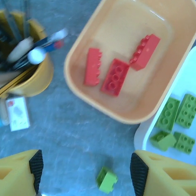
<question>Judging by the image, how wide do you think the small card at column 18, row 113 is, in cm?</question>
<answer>3.3 cm</answer>
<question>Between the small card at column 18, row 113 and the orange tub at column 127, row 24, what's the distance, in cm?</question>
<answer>26.6 cm</answer>
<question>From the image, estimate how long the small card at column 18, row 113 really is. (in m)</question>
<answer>0.056 m</answer>
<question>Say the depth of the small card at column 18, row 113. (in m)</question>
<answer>0.276 m</answer>
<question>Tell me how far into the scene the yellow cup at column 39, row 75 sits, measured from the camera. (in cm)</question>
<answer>20.3 cm</answer>
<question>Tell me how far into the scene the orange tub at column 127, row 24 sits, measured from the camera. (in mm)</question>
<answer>315 mm</answer>
